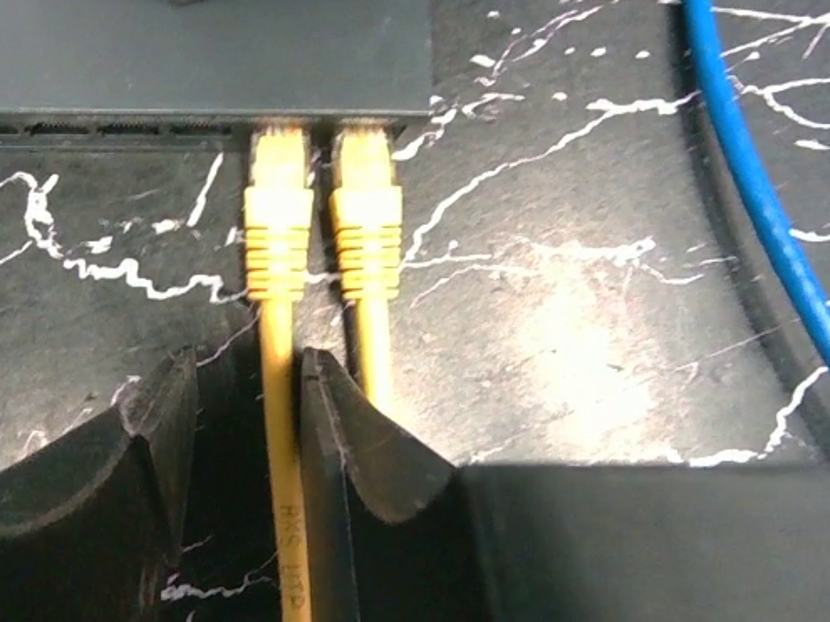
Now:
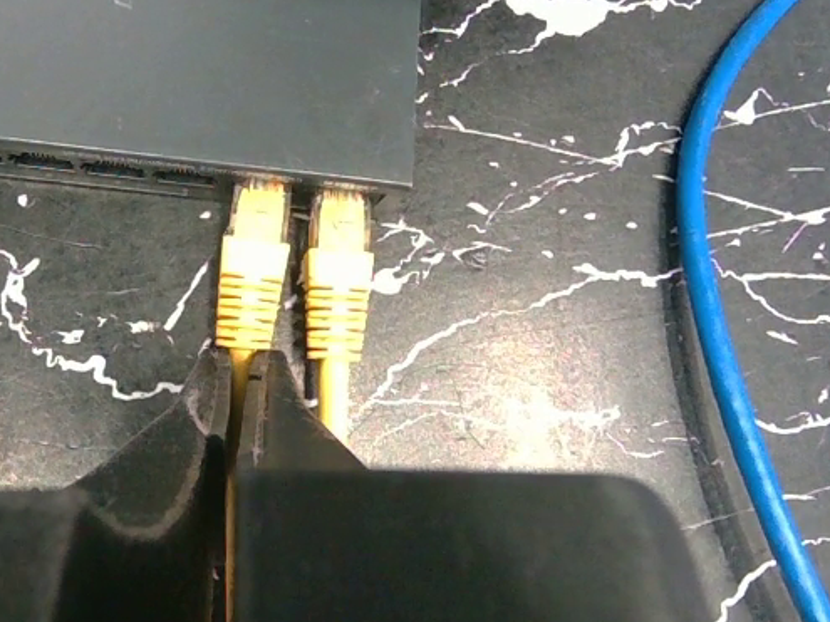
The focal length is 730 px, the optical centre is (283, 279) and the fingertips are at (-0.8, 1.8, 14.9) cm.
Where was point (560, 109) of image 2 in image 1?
out of view
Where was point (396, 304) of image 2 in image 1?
[414, 167]
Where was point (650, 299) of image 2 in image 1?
[670, 126]
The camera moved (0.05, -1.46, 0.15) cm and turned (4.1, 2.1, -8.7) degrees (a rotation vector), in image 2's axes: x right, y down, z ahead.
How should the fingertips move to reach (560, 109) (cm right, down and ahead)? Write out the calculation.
Same point in image 1: out of view, so can't triangulate
Estimated depth ~ 17.7 cm
Right of the camera = (x - centre x) * depth / focal length = (560 - 283) * 17.7 / 730 = 6.7 cm
Down from the camera = (y - centre y) * depth / focal length = (109 - 279) * 17.7 / 730 = -4.1 cm
From the fingertips = (right, down, depth) - fingertips = (6.7, -4.1, 17.7) - (-0.8, 1.8, 14.9) = (7.5, -5.9, 2.8) cm
Between the fingers? no
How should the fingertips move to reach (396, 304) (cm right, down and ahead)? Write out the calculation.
Same point in image 1: (414, 167)
Lens distortion: small
With the camera's turn undone = (414, 167) rotated by (-4.1, -2.1, 8.7) degrees = (397, 239)
Disparity in y = 239 - 304 = -65 px
Pixels from centre = 239 - 279 = -40 px
Depth = (focal length * move down - pixels from centre * move ahead) / disparity = (730 * (-1.46) - (-40) * 0.15) / (-65) = (-1065.8 - (-6)) / (-65) = -1059.8 / (-65) = 16.3 cm
Right of the camera = (x - centre x) * depth / focal length = (396 - 283) * 16.3 / 730 = 2.5 cm
Down from the camera = (y - centre y) * depth / focal length = (304 - 279) * 16.3 / 730 = 0.6 cm
From the fingertips = (right, down, depth) - fingertips = (2.5, 0.6, 16.3) - (-0.8, 1.8, 14.9) = (3.3, -1.2, 1.4) cm
Between the fingers? no
